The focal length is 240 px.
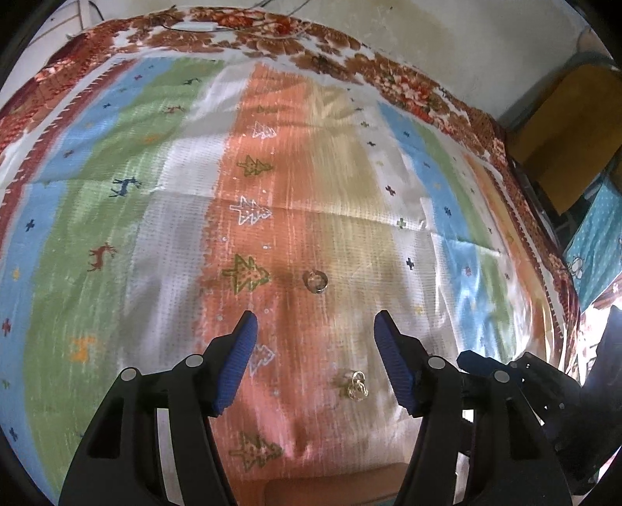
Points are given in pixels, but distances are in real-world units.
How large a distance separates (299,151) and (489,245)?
0.431 m

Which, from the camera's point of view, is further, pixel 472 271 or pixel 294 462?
pixel 472 271

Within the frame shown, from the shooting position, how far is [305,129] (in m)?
0.331

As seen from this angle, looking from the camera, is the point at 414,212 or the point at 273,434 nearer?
the point at 273,434

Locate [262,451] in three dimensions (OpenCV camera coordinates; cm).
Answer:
(-4.1, 15.1, 13.7)

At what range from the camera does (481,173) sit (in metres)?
0.638

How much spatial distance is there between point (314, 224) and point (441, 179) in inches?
13.77

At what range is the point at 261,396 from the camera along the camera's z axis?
0.161m

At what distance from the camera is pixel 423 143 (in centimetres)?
49.9

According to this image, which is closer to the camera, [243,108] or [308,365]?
[308,365]

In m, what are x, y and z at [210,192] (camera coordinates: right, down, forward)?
(-0.108, -0.067, 0.224)

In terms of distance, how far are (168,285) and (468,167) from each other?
778 millimetres

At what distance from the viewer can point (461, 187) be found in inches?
18.75

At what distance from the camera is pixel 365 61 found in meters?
0.588

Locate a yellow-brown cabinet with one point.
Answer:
[563, 129]

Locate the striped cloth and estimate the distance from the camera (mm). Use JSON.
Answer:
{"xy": [116, 217], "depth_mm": 168}

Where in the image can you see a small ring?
(316, 280)

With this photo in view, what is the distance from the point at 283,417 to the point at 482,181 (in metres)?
0.801

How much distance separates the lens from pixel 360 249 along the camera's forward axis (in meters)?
0.263

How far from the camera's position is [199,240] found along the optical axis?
0.198m
